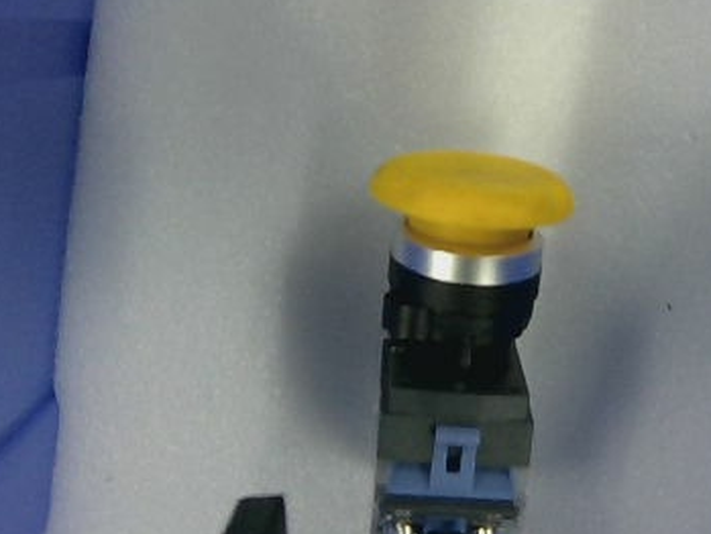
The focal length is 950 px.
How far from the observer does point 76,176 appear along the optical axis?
0.209m

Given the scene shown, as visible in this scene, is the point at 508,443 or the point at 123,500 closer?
the point at 508,443

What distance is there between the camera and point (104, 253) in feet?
0.697

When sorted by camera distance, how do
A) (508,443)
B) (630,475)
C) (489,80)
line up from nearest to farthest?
(508,443) → (489,80) → (630,475)

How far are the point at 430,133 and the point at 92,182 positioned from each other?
0.240ft

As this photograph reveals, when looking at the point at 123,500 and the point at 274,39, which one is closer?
the point at 274,39

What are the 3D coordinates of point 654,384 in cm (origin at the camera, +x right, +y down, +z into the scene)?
(6.8, 2.7, 21.3)

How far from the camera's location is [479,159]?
19.3 centimetres

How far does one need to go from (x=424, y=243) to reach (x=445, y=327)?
1.6 centimetres

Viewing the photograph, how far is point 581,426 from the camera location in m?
0.216

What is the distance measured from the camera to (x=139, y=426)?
22.2 centimetres

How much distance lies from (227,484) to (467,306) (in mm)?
83

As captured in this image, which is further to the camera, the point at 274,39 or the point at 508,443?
the point at 274,39

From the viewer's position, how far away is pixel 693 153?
0.199 m

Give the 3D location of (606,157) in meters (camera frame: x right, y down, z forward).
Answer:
(0.054, -0.024, 0.201)

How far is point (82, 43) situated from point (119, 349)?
6.7cm

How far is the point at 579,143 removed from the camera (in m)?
0.200

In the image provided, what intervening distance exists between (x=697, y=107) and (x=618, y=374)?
62 mm

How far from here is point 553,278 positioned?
0.683 ft

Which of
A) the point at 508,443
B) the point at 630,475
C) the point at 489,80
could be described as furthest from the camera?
the point at 630,475

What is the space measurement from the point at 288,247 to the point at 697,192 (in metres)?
0.091

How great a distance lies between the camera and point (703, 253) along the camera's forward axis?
204 mm

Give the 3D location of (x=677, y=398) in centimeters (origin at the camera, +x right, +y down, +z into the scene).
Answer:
(7.3, 3.0, 21.3)
